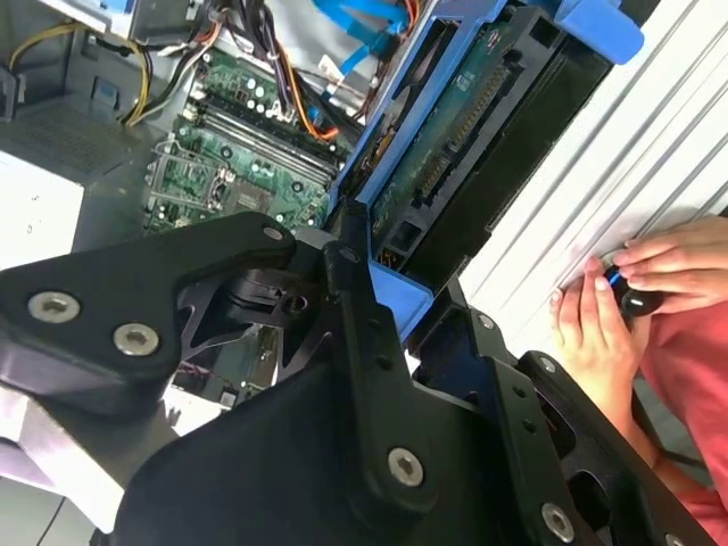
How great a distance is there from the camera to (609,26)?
0.10 meters

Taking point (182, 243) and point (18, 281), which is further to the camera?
point (182, 243)

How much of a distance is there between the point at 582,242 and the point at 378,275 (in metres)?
0.45

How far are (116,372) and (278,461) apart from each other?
0.087ft

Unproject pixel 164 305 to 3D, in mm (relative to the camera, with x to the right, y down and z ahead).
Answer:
(-34, 6, 77)

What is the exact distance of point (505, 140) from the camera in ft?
0.37

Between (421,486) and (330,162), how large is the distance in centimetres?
38.5

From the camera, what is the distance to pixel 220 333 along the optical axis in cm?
10.7

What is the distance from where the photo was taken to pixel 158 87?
41.3 centimetres

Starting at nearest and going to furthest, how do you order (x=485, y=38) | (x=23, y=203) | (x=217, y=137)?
(x=485, y=38) → (x=23, y=203) → (x=217, y=137)

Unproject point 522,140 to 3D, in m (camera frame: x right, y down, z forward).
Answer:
(0.040, -0.032, 0.112)

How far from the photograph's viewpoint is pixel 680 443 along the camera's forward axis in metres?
0.81

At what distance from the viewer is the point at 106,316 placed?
70 mm

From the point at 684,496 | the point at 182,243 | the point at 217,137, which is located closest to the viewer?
the point at 182,243

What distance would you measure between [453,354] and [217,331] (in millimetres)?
61

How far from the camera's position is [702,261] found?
43.6 centimetres

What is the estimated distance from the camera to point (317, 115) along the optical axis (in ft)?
1.26

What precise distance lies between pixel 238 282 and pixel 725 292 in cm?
51.8

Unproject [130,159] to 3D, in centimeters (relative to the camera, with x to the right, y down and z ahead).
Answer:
(-19.3, -9.1, 37.1)

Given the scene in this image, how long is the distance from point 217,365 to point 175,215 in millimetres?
164

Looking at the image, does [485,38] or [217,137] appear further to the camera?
[217,137]

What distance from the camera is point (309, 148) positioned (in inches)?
16.65

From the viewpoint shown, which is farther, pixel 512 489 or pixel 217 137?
pixel 217 137
